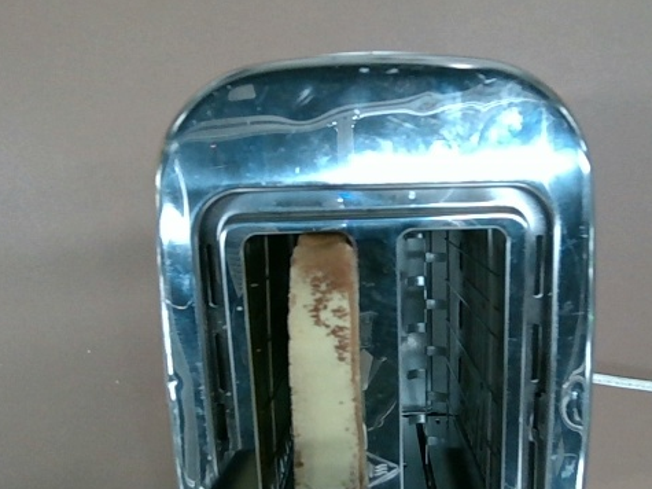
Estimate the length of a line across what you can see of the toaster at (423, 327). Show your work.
Actual size: about 14.8 cm
Opposite edges: (163, 332), (592, 324)
Size in the image = sqrt((592 - 163)^2 + (332 - 324)^2) = 429 px
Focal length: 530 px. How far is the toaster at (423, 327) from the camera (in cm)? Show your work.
Distance from the camera = focal length * actual size / size in the image = 530 * 14.8 / 429 = 18.3 cm
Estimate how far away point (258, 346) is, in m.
0.186
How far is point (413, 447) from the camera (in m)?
0.300
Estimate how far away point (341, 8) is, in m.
0.324
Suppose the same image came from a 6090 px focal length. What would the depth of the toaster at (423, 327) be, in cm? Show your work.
Distance from the camera = focal length * actual size / size in the image = 6090 * 14.8 / 429 = 210.1 cm
